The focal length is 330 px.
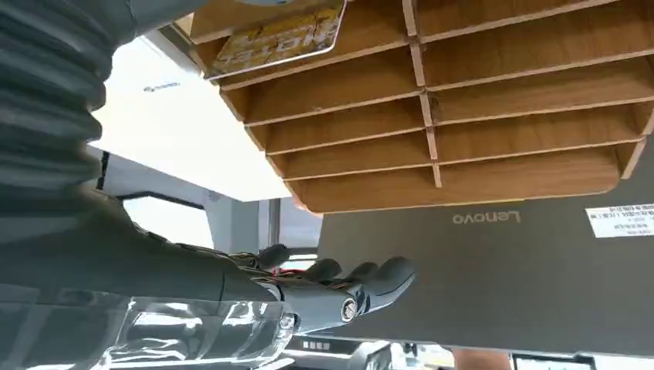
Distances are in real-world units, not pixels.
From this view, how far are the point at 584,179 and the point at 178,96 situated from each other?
1.108ft

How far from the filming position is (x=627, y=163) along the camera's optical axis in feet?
0.554

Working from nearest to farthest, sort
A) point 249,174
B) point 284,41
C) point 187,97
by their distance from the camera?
point 284,41 → point 187,97 → point 249,174

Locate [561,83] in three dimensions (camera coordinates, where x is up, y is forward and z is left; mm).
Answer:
(49, 154, -109)

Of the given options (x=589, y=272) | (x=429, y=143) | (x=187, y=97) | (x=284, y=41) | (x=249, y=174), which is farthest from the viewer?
(x=249, y=174)

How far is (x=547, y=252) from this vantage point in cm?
27.3

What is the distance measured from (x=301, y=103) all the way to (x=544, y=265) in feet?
0.781

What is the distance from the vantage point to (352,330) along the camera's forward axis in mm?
301

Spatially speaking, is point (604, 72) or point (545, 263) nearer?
point (604, 72)

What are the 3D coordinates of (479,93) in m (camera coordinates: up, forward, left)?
(0.047, 0.165, -0.075)

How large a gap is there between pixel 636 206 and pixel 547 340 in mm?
133

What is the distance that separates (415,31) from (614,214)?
0.254 m

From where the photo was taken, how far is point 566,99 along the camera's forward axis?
0.495 ft

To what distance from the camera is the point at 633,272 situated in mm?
244

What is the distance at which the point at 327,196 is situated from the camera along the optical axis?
233 millimetres

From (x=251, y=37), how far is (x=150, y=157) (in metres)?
0.444

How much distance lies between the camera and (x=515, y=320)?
25.7 cm

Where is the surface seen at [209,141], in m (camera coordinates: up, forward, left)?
(0.062, 0.443, 0.158)

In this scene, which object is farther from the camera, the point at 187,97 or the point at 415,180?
the point at 187,97

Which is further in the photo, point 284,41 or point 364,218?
point 364,218

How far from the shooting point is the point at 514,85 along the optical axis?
0.161m

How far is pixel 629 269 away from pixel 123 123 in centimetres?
50.7

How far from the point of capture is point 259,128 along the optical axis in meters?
0.196
